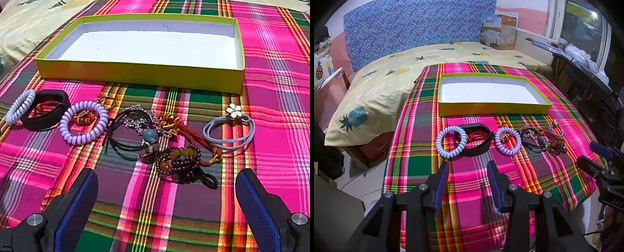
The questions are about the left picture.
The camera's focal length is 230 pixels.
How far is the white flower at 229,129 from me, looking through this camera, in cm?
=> about 22.3 cm
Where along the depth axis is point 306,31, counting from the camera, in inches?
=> about 14.1 in
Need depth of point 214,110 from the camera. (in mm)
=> about 243 mm
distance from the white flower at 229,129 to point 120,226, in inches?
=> about 5.4 in
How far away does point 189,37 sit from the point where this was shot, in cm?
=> about 34.8 cm
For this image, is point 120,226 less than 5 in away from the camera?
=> no
